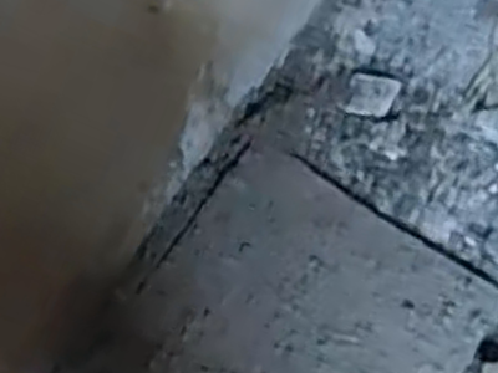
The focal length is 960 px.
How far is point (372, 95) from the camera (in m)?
1.781
